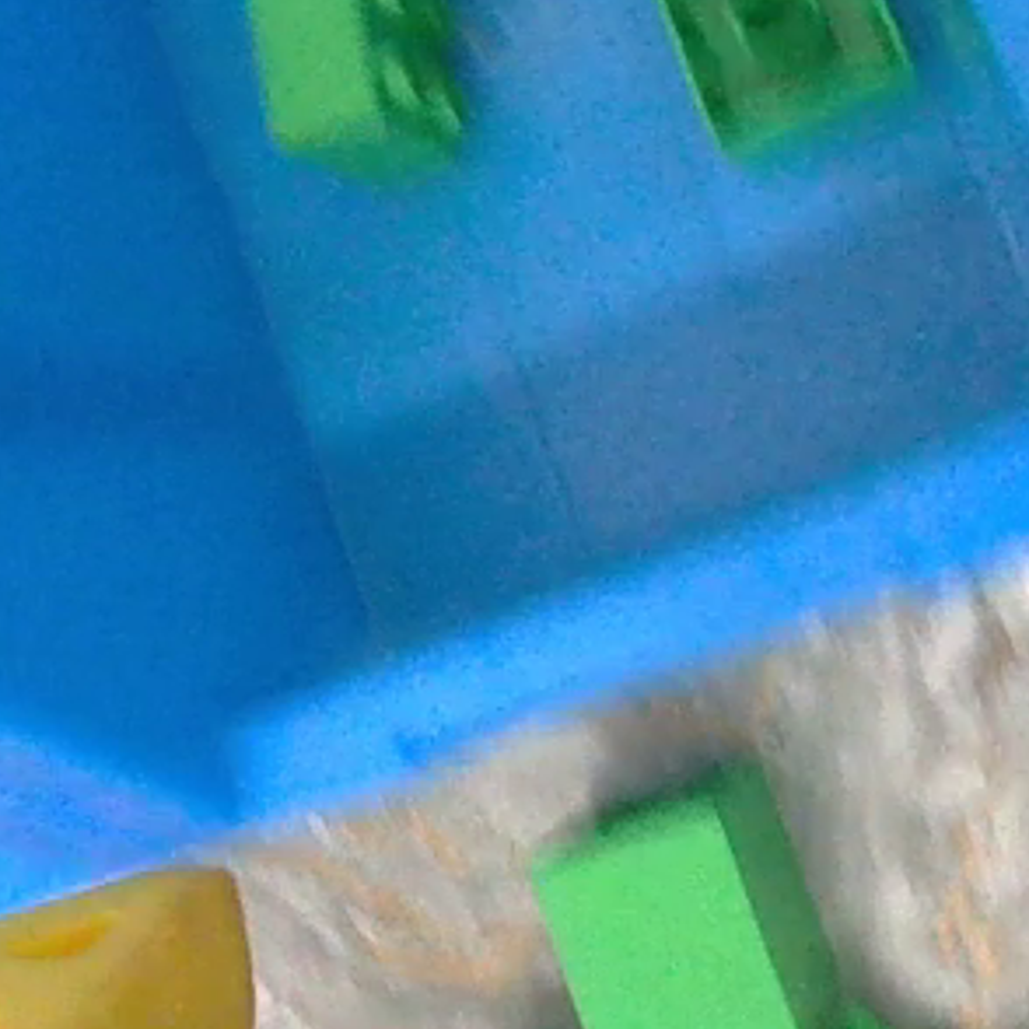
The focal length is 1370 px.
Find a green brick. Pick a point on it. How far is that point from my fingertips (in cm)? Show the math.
Where the fingertips would meet: pixel (671, 928), depth ≈ 9.3 cm
Green brick: pixel (694, 953), depth ≈ 19.8 cm
Ahead = object depth - fingertip depth = 19.8 - 9.3 = 10.5 cm
Right of the fingertips ≈ 0.5 cm
Down from the fingertips ≈ 4.4 cm
Straight-line distance = √(ahead² + right² + down²) = √(10.5² + 0.5² + 4.4²) = 11.4 cm
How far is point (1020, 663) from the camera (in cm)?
21.7
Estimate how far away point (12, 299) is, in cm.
18.9
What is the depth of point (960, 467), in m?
0.166
